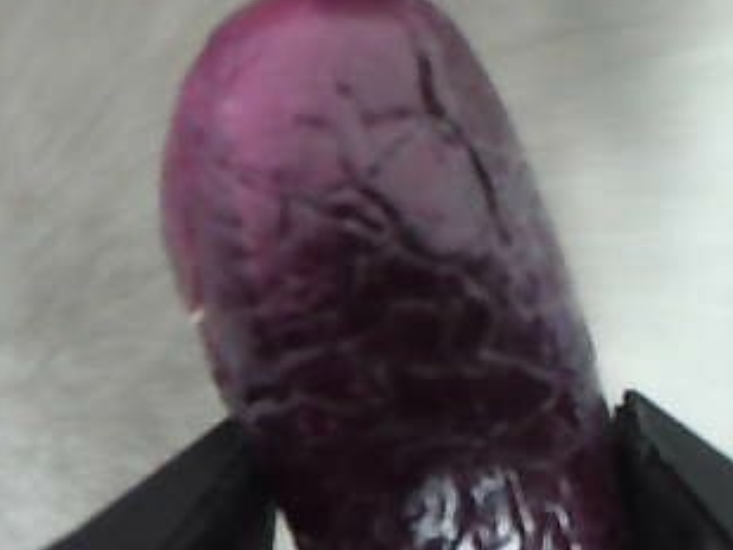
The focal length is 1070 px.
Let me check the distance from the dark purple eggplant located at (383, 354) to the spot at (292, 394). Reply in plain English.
The straight-line distance between the dark purple eggplant located at (383, 354) and the spot at (292, 394) is 0.4 in.

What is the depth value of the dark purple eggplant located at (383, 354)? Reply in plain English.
Relative to the camera, the dark purple eggplant located at (383, 354) sits at a depth of 4.0 in.

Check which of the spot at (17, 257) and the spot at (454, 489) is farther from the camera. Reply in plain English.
Comparing the spot at (454, 489) and the spot at (17, 257), the more distant object is the spot at (17, 257).

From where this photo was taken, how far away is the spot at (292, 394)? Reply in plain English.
The range from the camera to the spot at (292, 394) is 4.1 in.

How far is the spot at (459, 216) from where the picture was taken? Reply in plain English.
Along the camera's viewing axis, the spot at (459, 216) is 3.9 in out.

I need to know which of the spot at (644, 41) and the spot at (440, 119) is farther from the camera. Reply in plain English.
Looking at the spot at (644, 41) and the spot at (440, 119), the one further back is the spot at (644, 41).

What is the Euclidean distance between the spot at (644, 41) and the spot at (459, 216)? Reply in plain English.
The segment joining the spot at (644, 41) and the spot at (459, 216) has a length of 3.7 in.

